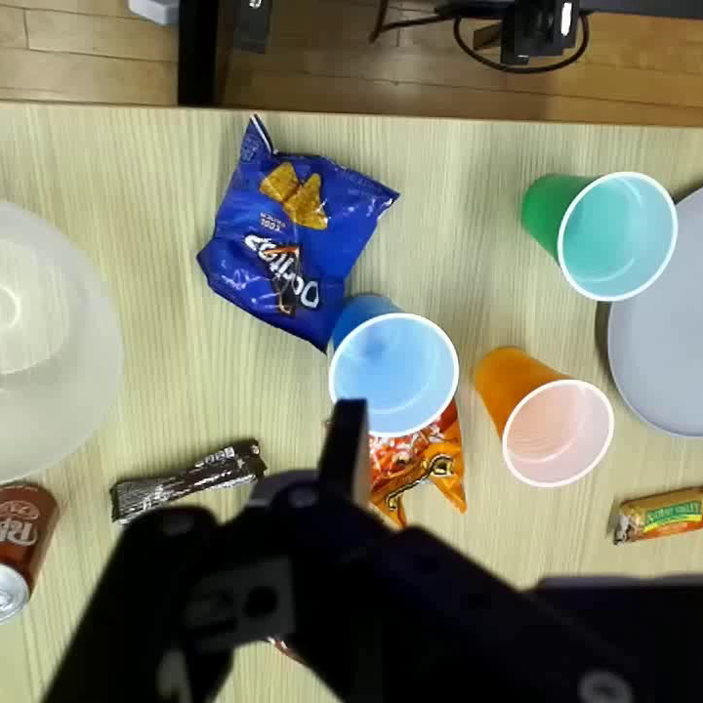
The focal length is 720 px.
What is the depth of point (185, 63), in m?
1.128
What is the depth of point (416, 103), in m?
1.319
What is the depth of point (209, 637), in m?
0.111
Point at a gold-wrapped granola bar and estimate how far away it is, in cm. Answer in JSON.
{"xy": [668, 514], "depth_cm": 75.6}
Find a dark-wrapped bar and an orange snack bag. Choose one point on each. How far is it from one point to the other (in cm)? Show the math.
Dark-wrapped bar: at (191, 478), depth ~ 60.0 cm
Orange snack bag: at (421, 463), depth ~ 62.4 cm
Gap in the image plane ~ 19.2 cm
Depth gap = 62.4 - 60.0 = 2.4 cm
Distance = sqrt(gap in the image plane**2 + depth gap**2) = sqrt(19.2**2 + 2.4**2) = 19.3 cm
